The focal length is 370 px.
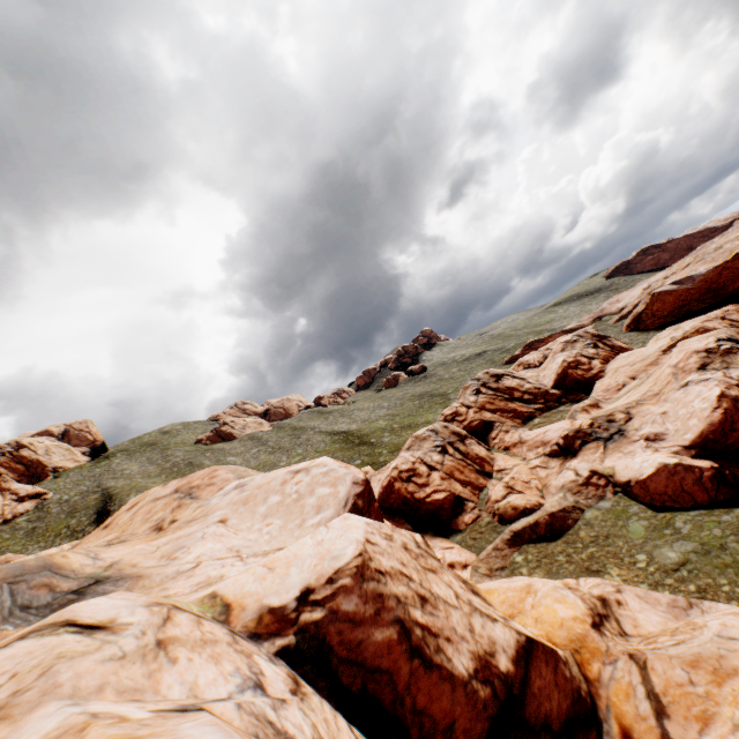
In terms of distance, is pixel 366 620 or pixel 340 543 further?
pixel 340 543

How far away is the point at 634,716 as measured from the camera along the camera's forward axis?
11.9 metres

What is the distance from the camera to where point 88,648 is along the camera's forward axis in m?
6.06

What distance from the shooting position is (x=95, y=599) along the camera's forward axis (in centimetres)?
786

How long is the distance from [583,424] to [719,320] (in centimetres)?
2626

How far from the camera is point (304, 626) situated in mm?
8812

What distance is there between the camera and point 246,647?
784 cm

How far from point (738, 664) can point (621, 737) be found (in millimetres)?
4888

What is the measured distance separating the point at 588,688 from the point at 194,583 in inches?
543

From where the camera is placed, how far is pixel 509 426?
4591 centimetres

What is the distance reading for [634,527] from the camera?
25.2 metres

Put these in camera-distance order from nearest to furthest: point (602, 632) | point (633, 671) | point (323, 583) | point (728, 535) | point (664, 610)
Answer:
point (323, 583)
point (633, 671)
point (602, 632)
point (664, 610)
point (728, 535)

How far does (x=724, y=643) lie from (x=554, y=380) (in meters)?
40.9

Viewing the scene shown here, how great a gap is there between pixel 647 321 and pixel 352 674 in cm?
7056

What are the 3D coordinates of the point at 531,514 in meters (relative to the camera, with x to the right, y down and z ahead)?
(13.40, 11.97, 30.52)

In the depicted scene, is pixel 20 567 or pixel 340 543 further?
pixel 20 567

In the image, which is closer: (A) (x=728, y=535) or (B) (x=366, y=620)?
(B) (x=366, y=620)

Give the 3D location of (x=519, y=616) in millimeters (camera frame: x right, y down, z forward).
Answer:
(6336, 10446, 15656)

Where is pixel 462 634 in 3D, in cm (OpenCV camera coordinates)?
(259, 738, 1030)

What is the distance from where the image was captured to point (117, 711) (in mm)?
4508

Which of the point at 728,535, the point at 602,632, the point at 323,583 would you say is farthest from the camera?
the point at 728,535

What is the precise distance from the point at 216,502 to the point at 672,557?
26.5 meters

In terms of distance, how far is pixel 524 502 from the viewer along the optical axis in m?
31.5
